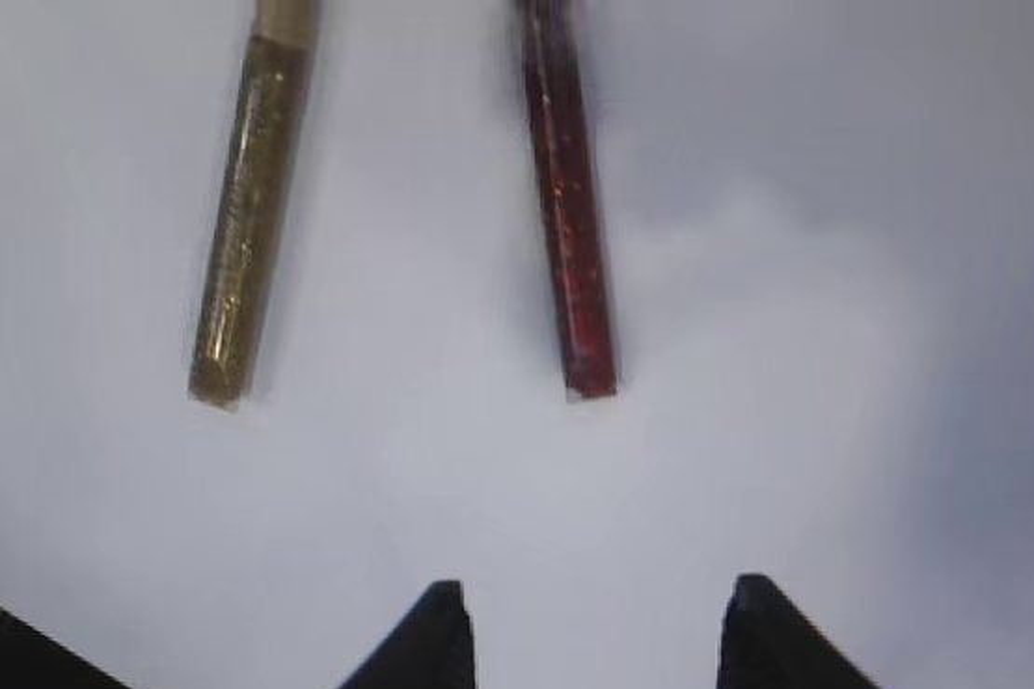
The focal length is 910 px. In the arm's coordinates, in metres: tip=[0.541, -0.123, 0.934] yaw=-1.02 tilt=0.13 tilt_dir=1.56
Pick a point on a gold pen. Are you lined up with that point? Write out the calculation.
Gold pen: pixel (254, 207)
Where the gripper would land: (638, 333)
Error right in the picture ≈ -0.100 m
Error up in the picture ≈ 0.032 m
Picture right, in the arm's axes = (cos(yaw), sin(yaw)) = (cos(-1.02), sin(-1.02)) = (0.523, -0.852)
Picture up, in the arm's axes = (-sin(yaw), cos(yaw)) = (0.852, 0.523)
Move = error right * picture right + error up * picture up = -0.100 * (0.523, -0.852) + 0.032 * (0.852, 0.523) = (-0.025, 0.102) m
Target = tip + move = (0.541, -0.123) + (-0.025, 0.102) = (0.516, -0.021) m
Distance to move = sqrt((-0.025)^2 + 0.102^2) = 0.105 m
Lined up (within 0.02 m)? 0.105 >= 0.02, so no
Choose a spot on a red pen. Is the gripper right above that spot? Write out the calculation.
Red pen: pixel (565, 207)
Where the gripper would land: (638, 333)
Error right in the picture ≈ -0.019 m
Error up in the picture ≈ 0.034 m
Picture right, in the arm's axes = (cos(yaw), sin(yaw)) = (cos(-1.02), sin(-1.02)) = (0.523, -0.852)
Picture up, in the arm's axes = (-sin(yaw), cos(yaw)) = (0.852, 0.523)
Move = error right * picture right + error up * picture up = -0.019 * (0.523, -0.852) + 0.034 * (0.852, 0.523) = (0.019, 0.034) m
Target = tip + move = (0.541, -0.123) + (0.019, 0.034) = (0.560, -0.089) m
Distance to move = sqrt(0.019^2 + 0.034^2) = 0.039 m
Lined up (within 0.02 m)? 0.039 >= 0.02, so no
